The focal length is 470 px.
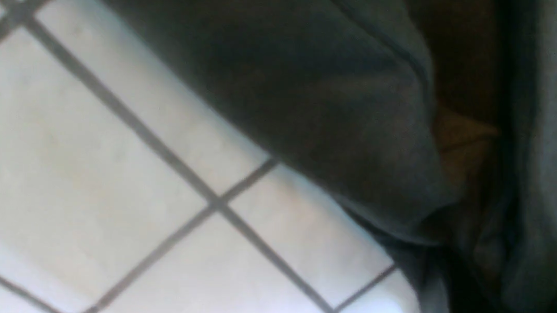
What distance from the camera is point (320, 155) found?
0.309ft

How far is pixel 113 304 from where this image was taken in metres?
0.105

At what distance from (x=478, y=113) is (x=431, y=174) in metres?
0.018

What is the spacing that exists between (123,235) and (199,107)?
31 mm

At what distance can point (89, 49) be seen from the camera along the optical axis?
8.1 centimetres

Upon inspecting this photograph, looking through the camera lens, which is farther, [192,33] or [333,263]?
[333,263]

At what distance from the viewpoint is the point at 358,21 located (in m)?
0.085

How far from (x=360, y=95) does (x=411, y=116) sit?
1.1cm

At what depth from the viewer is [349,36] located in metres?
0.086

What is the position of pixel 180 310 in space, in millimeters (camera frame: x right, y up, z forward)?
(-23, -36, 110)

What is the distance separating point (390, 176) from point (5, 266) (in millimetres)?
78

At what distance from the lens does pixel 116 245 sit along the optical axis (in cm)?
9.9

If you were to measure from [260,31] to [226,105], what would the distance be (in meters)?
0.015

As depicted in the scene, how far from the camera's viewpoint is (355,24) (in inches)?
3.37

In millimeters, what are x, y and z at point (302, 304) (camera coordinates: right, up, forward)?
(6, -38, 119)

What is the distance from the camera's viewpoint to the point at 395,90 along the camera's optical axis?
91mm

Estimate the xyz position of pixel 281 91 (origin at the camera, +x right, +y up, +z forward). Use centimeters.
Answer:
(0.1, 1.2, 8.9)

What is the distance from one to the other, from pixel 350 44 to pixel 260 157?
2.9 cm

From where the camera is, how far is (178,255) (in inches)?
4.08

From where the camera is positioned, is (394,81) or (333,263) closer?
(394,81)
